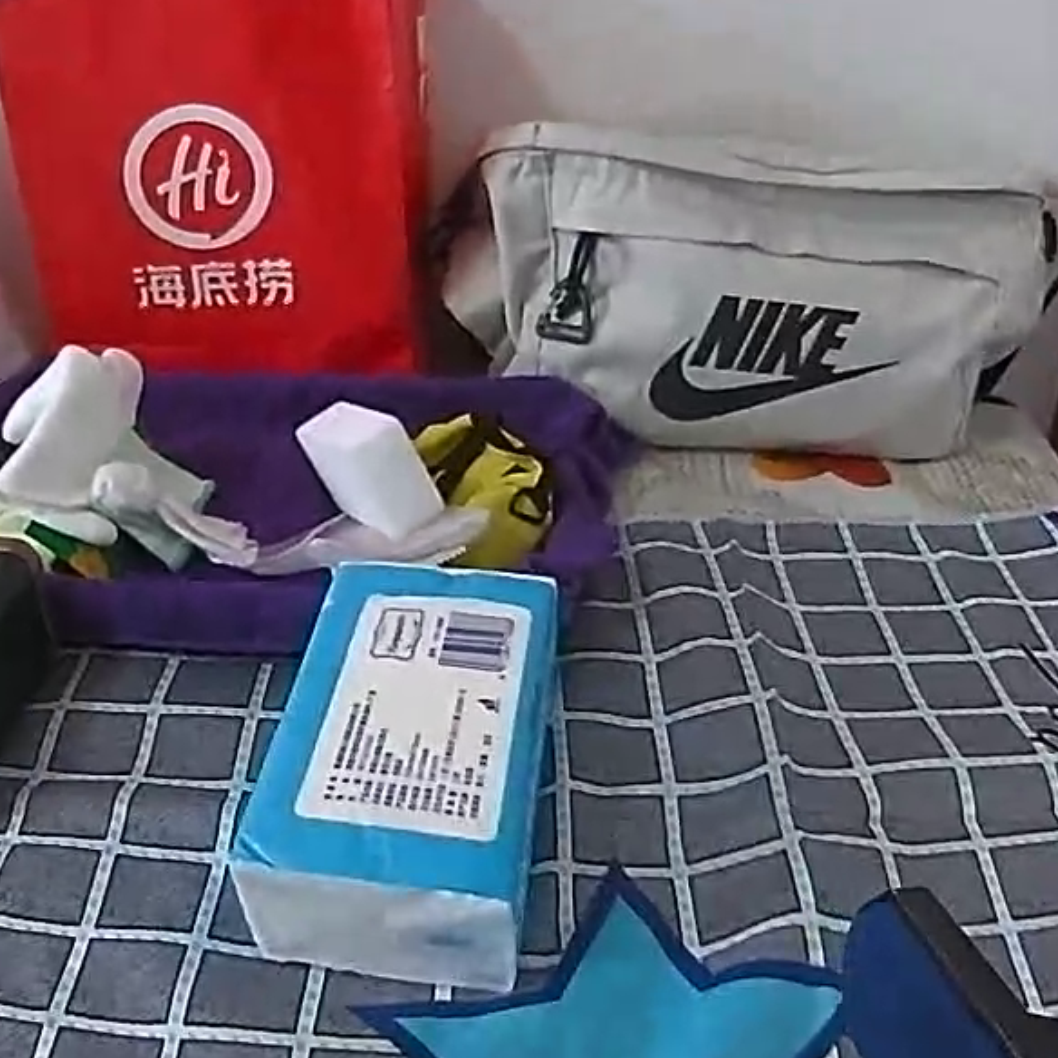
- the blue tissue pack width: 0.090 m.
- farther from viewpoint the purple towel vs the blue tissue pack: The purple towel.
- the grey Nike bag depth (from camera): 0.572 m.
